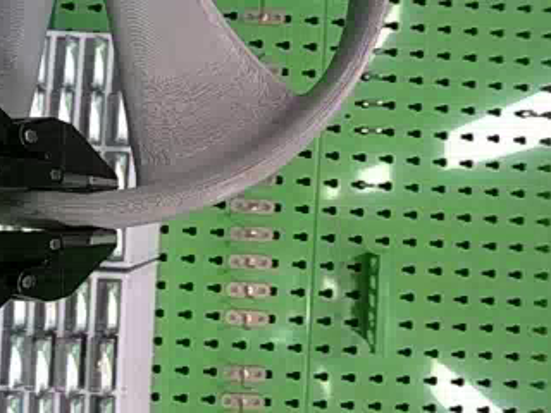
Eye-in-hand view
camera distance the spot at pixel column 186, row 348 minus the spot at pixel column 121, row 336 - 15.2 centimeters
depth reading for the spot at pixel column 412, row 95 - 68.1 centimeters
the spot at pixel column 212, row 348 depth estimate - 65.1 centimeters
